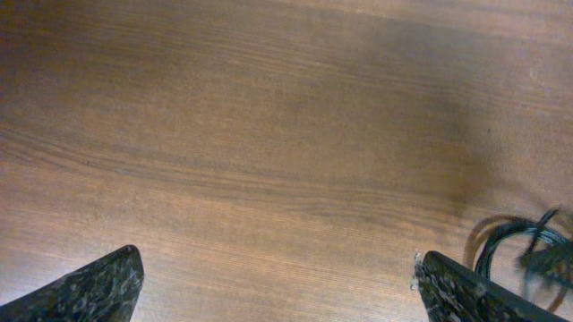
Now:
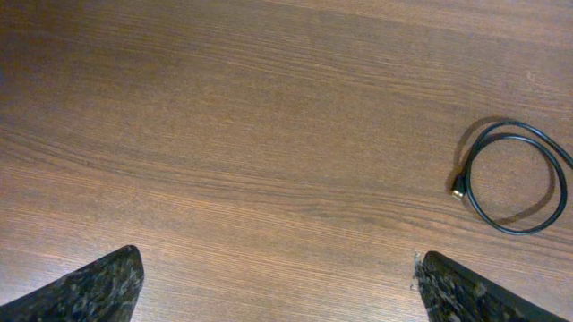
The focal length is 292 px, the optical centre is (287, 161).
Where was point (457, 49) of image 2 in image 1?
[458, 47]
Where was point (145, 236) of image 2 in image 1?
[146, 235]
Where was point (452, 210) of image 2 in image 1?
[453, 209]
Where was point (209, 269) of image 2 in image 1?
[209, 268]
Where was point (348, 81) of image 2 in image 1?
[349, 80]
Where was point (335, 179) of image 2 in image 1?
[336, 178]
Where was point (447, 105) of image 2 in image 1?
[448, 103]
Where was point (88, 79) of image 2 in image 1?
[88, 77]
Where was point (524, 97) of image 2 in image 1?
[525, 95]
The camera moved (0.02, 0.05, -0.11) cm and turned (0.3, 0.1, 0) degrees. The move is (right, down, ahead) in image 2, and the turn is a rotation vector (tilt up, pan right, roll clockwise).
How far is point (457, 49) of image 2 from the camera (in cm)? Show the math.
Same point in image 1: (458, 47)
Lens distortion: small
Corrected for the turn = (458, 47) rotated by (-0.3, -0.1, 0) degrees = (457, 49)
Parallax in x = 457 - 457 = 0 px, too small to triangulate
Estimated depth ≈ 38.9 cm
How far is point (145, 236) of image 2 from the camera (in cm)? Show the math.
Same point in image 1: (146, 235)
Lens distortion: small
Corrected for the turn = (146, 235) rotated by (-0.3, -0.1, 0) degrees = (145, 237)
Parallax in y = 237 - 236 = 1 px, too small to triangulate
Estimated depth ≈ 33.9 cm
